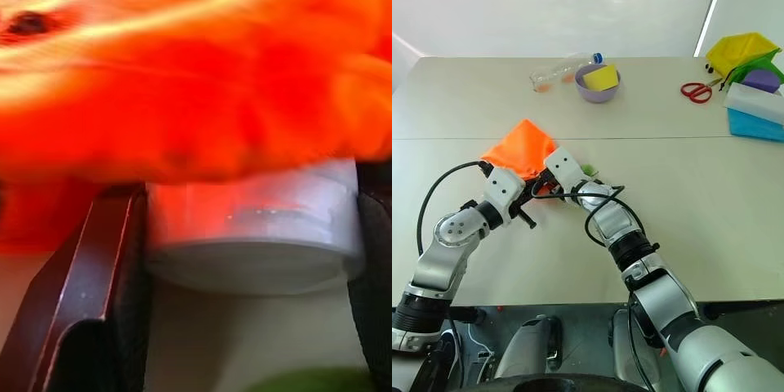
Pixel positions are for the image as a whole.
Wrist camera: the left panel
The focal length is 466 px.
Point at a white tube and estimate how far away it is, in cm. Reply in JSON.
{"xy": [253, 231], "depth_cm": 6.6}
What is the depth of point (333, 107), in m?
0.066
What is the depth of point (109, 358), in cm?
6.1
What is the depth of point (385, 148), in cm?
7.7
